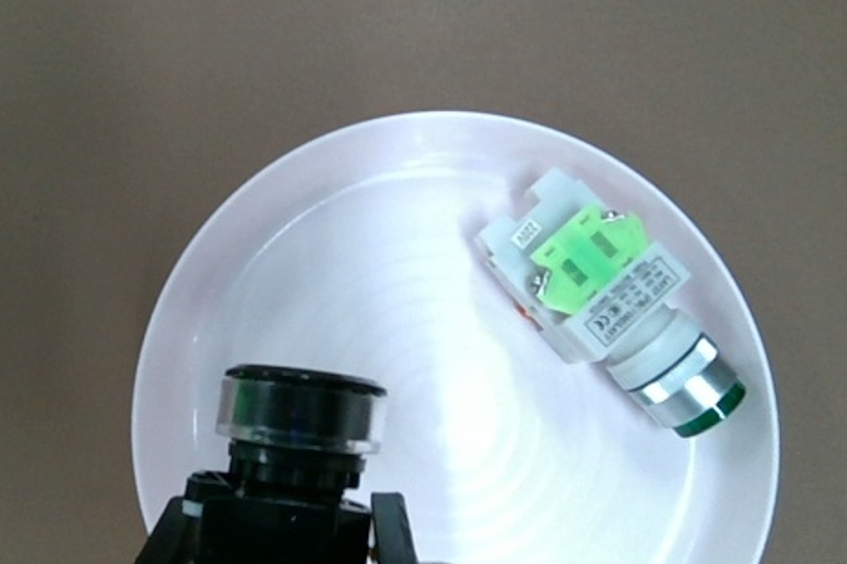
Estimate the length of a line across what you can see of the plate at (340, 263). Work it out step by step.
Actual span ≈ 18.1 cm
Edges: (170, 278), (778, 440)
Apparent span = √((778 − 170)² + (440 − 278)²) = 629 px
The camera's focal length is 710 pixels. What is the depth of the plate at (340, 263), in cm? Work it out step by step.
Depth = focal length × actual span ÷ apparent span = 710 × 18.1 ÷ 629 = 20.4 cm
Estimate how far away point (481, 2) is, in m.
0.241
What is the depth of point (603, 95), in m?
0.234
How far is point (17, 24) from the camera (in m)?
0.248
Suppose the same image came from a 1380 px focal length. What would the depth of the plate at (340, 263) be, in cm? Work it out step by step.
Depth = focal length × actual span ÷ apparent span = 1380 × 18.1 ÷ 629 = 39.7 cm
